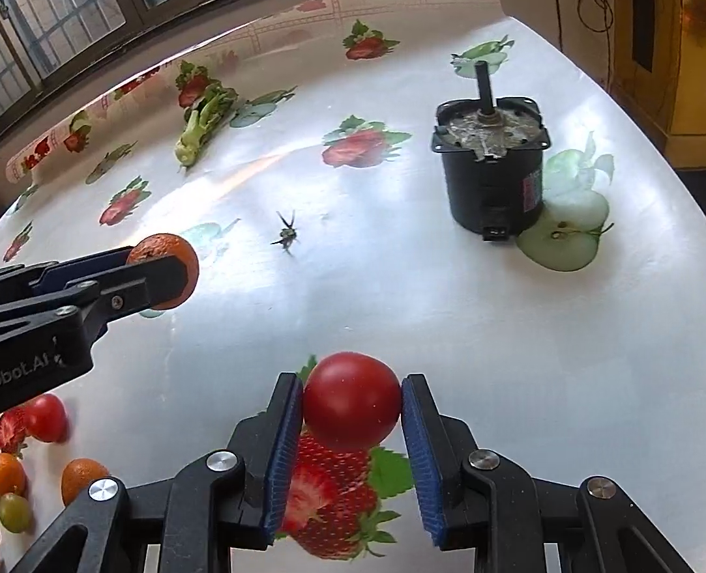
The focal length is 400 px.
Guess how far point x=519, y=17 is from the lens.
It's roughly 0.967 m from the lens.
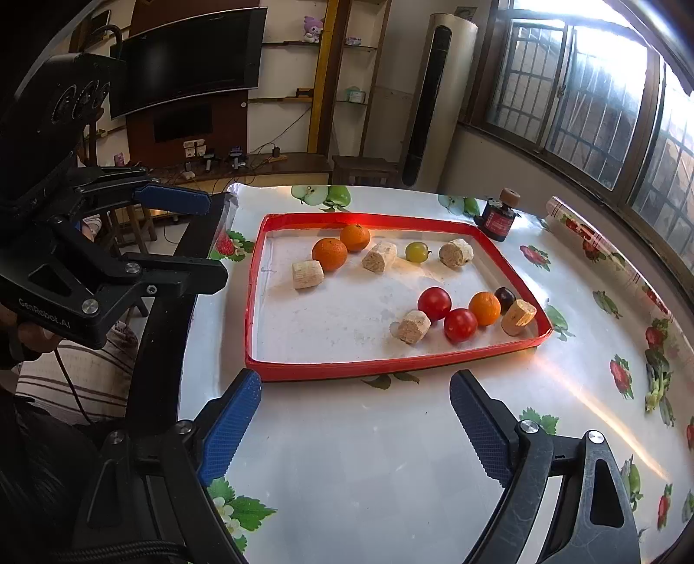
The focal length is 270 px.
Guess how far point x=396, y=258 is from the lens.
It's roughly 0.318 m from the lens.
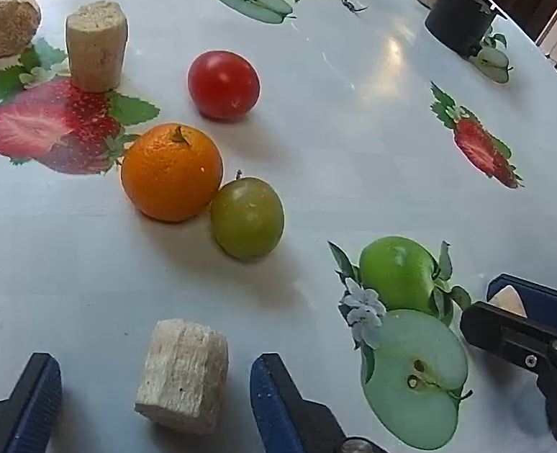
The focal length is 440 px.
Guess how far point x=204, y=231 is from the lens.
It's roughly 0.159 m from the lens.
